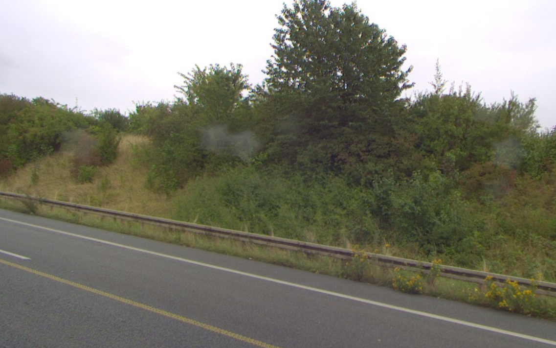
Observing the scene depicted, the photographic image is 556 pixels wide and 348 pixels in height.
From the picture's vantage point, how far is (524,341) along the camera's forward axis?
7308 millimetres

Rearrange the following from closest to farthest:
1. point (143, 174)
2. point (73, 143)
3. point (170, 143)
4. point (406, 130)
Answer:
point (406, 130)
point (170, 143)
point (143, 174)
point (73, 143)

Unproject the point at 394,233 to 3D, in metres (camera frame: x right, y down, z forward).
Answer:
(4.33, 2.12, 17.51)

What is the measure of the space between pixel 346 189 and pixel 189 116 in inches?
538

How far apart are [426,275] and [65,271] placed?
28.0 feet

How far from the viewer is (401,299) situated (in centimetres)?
1034

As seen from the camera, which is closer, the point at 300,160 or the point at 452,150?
the point at 452,150

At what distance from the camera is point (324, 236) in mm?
18225

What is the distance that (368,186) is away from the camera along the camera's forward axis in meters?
22.3

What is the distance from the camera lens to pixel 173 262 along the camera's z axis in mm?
11902

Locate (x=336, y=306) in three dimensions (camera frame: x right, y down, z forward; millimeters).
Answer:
(1055, 2304, 8541)

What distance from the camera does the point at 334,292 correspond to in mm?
10094

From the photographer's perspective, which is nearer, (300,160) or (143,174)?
(300,160)

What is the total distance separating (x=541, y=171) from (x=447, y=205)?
5531 millimetres

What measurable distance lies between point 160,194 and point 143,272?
16.9 m

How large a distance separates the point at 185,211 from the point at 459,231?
35.0ft

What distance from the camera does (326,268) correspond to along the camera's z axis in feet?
45.2

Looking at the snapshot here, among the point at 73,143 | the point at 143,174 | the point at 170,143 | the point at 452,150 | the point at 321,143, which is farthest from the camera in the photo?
the point at 73,143

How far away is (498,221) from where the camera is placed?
16902mm

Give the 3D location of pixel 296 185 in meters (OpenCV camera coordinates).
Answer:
(0.80, 0.48, 20.45)

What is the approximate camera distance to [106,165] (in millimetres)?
34506

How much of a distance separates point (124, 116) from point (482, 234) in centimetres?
3516

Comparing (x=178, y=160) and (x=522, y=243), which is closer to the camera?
(x=522, y=243)
